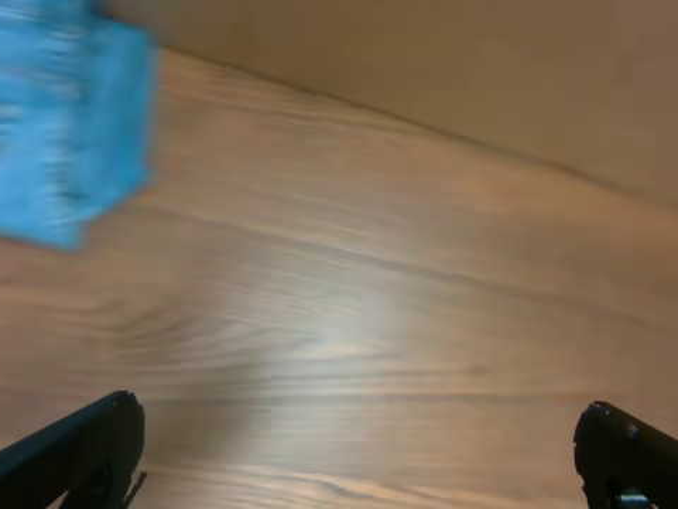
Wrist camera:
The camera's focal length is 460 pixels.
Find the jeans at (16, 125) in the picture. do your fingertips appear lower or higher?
lower

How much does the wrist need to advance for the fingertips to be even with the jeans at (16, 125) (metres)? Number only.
0.299

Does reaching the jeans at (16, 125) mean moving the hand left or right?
left

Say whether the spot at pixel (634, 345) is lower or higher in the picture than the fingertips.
higher

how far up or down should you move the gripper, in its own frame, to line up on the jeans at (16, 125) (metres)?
up by 0.006

